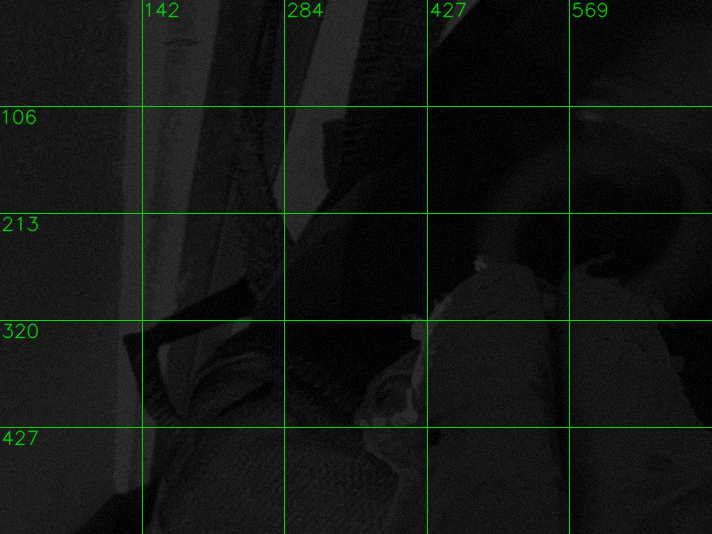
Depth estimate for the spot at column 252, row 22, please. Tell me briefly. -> About 32.6 cm from the camera.
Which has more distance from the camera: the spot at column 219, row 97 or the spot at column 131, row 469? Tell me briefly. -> The spot at column 131, row 469 is deeper.
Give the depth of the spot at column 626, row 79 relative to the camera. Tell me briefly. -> 17.6 cm, roughly.
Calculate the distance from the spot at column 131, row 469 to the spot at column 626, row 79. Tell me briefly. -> That's roughly 57.3 cm.
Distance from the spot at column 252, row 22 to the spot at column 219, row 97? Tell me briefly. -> approx 3.0 cm
